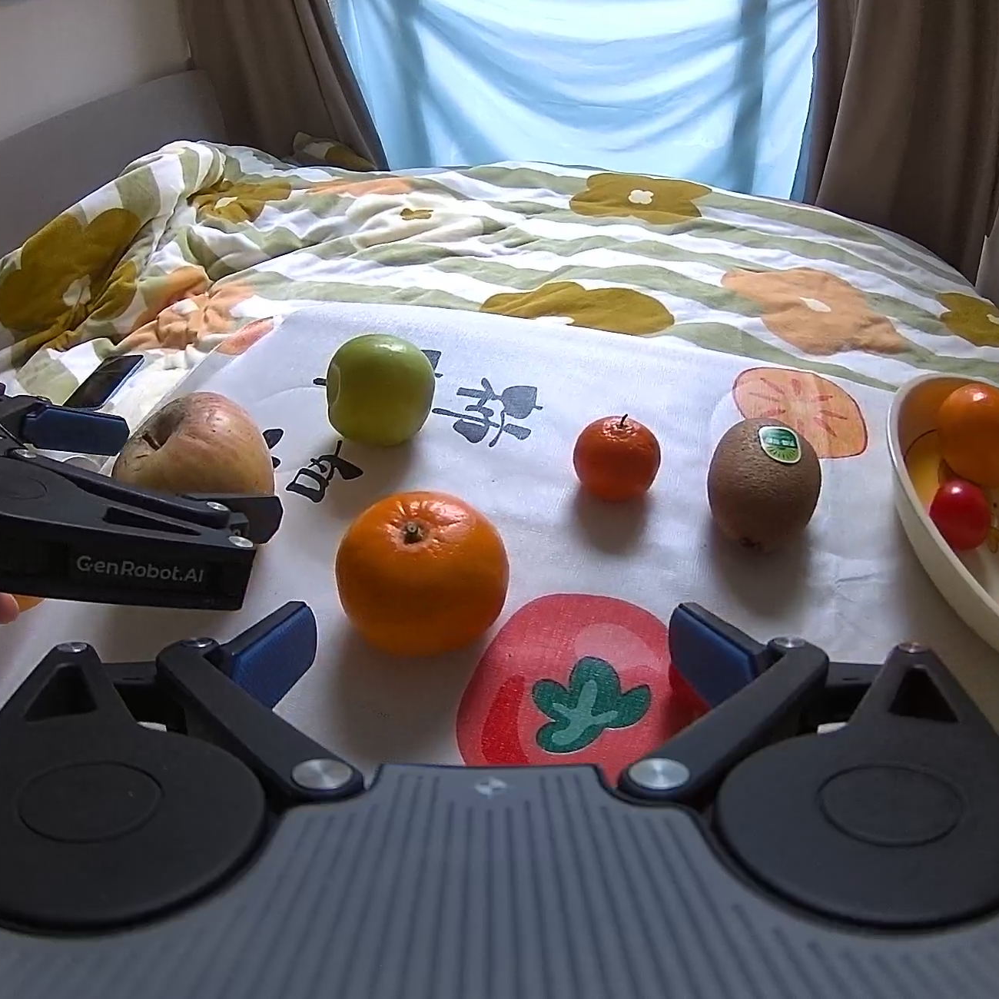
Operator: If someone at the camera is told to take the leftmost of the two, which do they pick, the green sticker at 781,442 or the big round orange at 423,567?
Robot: the big round orange
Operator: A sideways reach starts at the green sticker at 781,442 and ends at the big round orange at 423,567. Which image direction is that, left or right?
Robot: left
